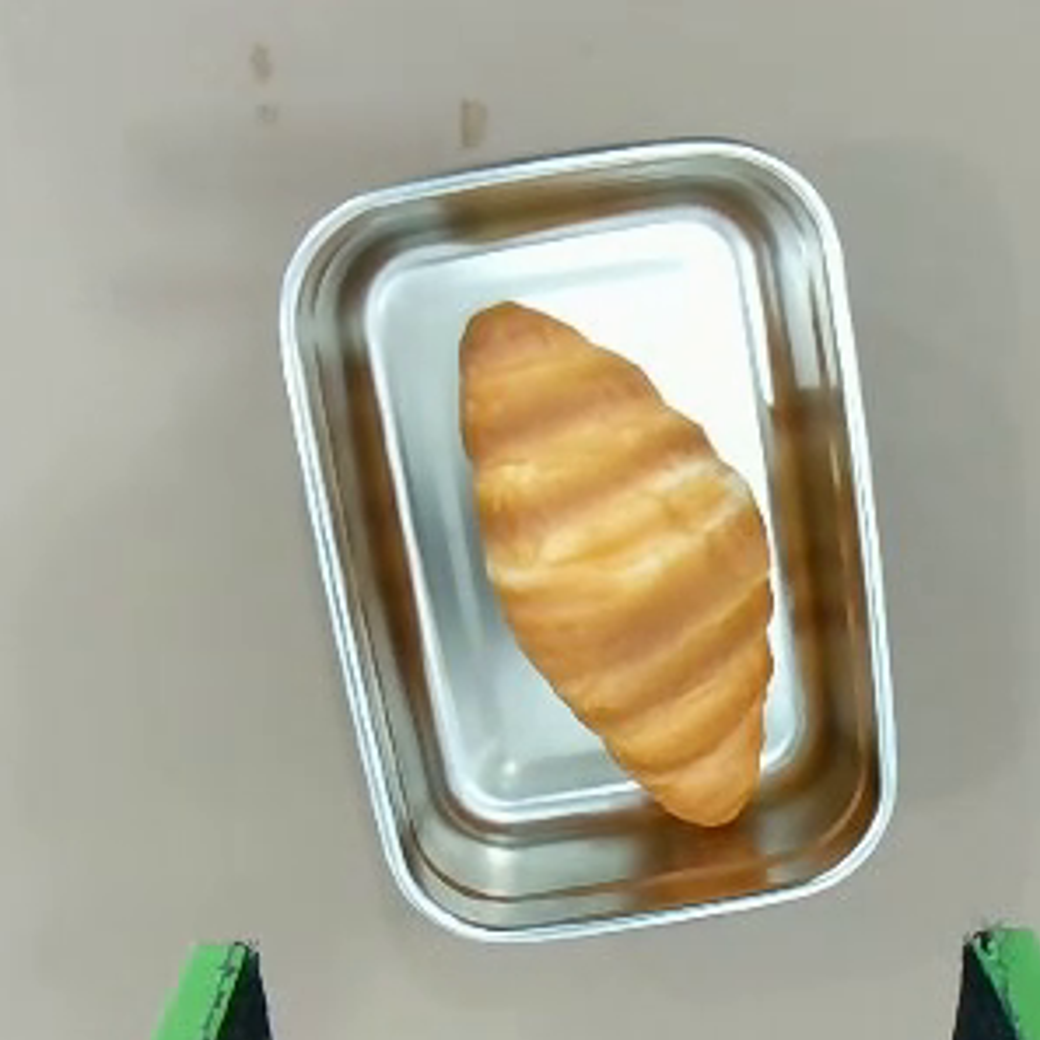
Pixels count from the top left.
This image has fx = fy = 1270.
Operator: how big is the golden-brown ridged croissant roll lengthwise
Robot: I'd put the golden-brown ridged croissant roll at 4.6 inches.
Operator: I'd like the real length of the container near x=691, y=253, please.
Robot: Estimated 7.7 inches.
Operator: Test: the golden-brown ridged croissant roll width greater than 4 inches?
Robot: No
